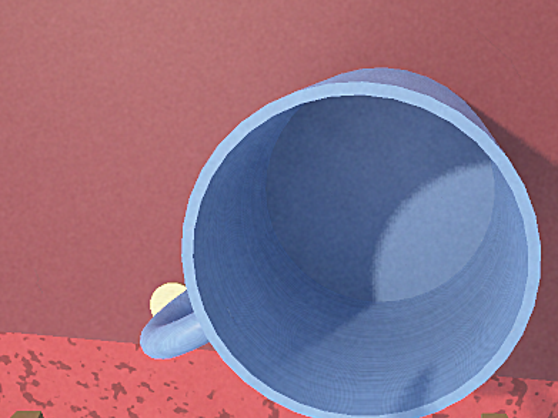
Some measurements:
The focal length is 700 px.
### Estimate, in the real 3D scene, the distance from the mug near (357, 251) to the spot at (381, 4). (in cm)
8.9 cm

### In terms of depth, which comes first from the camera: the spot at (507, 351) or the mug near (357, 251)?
The spot at (507, 351)

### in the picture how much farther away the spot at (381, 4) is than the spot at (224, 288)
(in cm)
4.2 cm

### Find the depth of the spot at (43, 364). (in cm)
30.6 cm

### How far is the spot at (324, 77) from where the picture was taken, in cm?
25.3 cm

